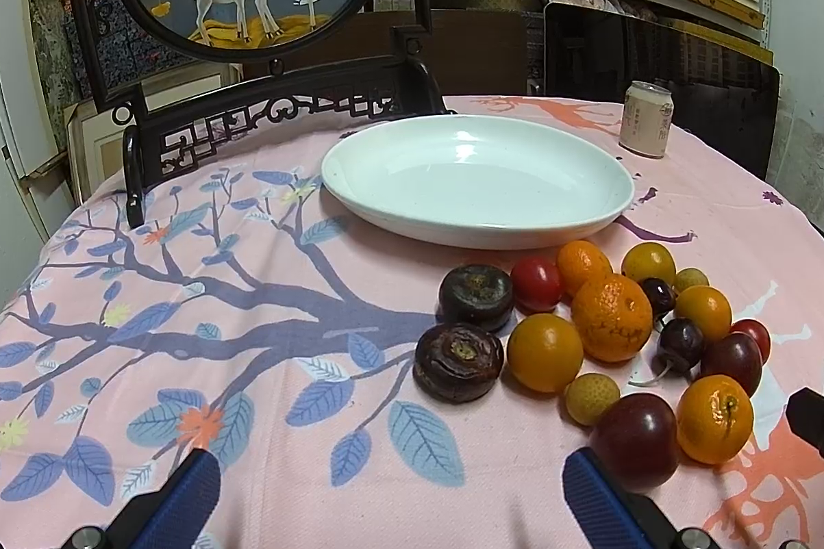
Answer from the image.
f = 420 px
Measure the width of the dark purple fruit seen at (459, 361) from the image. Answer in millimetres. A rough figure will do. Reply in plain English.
For the dark purple fruit seen at (459, 361), the width is 40mm.
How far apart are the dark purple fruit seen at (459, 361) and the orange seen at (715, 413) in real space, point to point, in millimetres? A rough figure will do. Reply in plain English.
A string stretched from the dark purple fruit seen at (459, 361) to the orange seen at (715, 413) would measure 120mm.
